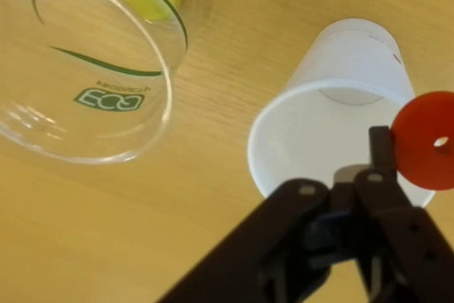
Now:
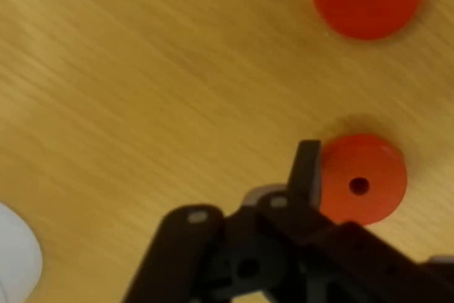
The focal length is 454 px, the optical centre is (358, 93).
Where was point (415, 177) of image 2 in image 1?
out of view
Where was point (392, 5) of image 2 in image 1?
out of view
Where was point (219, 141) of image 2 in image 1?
out of view
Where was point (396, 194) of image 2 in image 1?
out of view
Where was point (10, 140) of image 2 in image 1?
out of view
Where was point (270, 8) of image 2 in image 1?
out of view
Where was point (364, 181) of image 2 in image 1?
out of view
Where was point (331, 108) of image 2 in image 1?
out of view
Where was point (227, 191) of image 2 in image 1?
out of view
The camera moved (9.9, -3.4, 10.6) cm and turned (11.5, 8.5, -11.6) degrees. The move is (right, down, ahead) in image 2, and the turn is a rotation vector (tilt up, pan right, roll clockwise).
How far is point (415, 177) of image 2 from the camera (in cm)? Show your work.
In image 1: out of view, so can't triangulate
Estimated depth ≈ 18.1 cm
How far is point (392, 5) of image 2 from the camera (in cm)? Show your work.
In image 1: out of view, so can't triangulate
Estimated depth ≈ 14.8 cm
